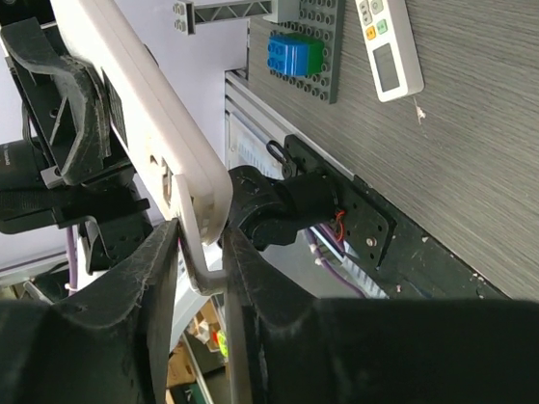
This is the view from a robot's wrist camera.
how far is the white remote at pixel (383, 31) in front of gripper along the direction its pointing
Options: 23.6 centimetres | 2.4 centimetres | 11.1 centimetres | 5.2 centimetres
23.6 centimetres

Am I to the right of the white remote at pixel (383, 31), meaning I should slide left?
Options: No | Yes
No

